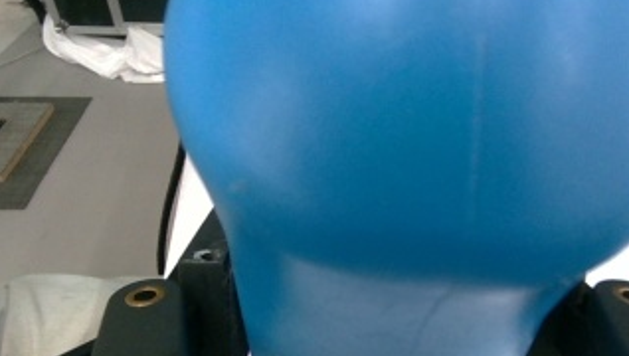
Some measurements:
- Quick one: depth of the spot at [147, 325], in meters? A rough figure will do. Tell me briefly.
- The camera is separated from the spot at [147, 325] by 0.06m.
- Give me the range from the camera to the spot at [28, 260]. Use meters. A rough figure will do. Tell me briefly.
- In camera coordinates, the spot at [28, 260] has a depth of 1.15m.
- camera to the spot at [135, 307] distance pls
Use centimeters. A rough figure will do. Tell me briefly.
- In this image, the depth of the spot at [135, 307] is roughly 7cm.
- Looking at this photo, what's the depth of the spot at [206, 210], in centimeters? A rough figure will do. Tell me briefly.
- The spot at [206, 210] has a depth from the camera of 39cm.
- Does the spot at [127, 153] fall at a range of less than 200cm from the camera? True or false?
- True
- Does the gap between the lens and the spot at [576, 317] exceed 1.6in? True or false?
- True
